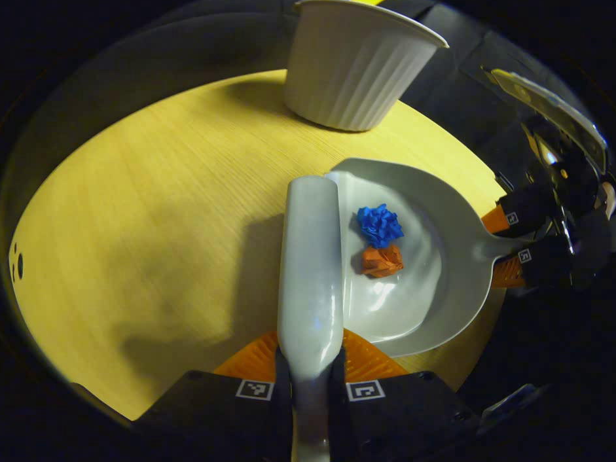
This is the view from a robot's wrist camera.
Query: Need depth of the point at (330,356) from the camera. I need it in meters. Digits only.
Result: 0.093
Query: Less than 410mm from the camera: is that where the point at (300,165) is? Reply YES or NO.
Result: YES.
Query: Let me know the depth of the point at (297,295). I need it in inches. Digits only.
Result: 4.3
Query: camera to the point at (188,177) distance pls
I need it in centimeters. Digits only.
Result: 19.4
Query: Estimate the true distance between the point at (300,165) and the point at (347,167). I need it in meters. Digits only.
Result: 0.062
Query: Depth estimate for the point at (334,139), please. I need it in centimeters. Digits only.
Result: 26.3
